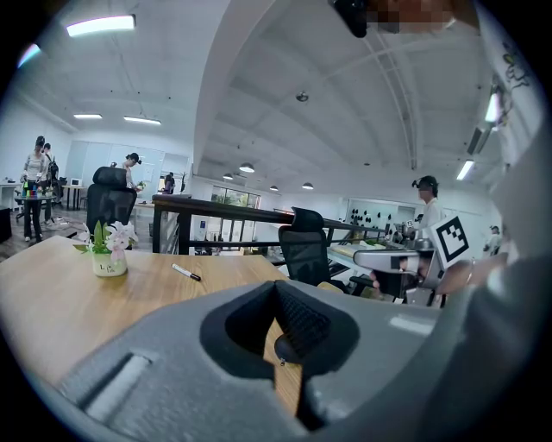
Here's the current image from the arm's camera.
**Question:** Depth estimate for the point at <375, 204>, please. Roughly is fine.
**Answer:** Looks like 550 centimeters.

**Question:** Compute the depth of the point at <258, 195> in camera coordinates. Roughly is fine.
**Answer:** It's roughly 696 centimeters from the lens.

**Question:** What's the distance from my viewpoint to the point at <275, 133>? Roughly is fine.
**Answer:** Approximately 364 centimeters.

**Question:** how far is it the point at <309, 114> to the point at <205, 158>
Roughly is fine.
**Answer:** Around 481 centimeters, point to point.

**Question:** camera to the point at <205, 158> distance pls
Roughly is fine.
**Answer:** 527 centimeters or so.

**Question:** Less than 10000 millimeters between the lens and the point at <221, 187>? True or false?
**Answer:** true

